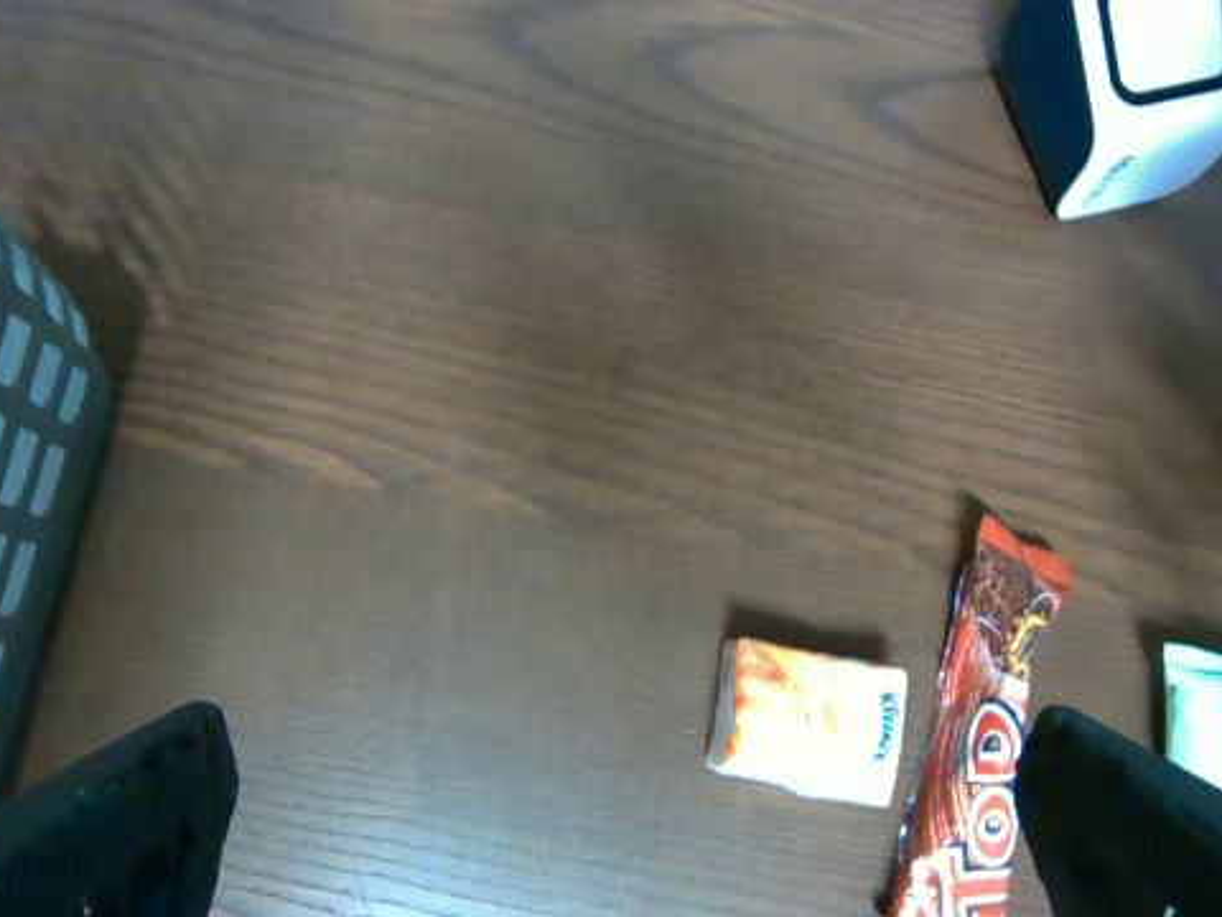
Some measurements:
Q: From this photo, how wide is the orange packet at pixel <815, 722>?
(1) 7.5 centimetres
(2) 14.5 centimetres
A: 1
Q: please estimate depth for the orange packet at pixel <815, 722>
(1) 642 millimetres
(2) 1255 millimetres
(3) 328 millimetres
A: 3
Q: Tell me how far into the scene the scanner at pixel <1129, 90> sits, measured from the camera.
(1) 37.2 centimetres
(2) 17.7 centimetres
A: 1
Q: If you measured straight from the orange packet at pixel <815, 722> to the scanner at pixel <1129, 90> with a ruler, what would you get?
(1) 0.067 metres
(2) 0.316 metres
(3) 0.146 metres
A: 2
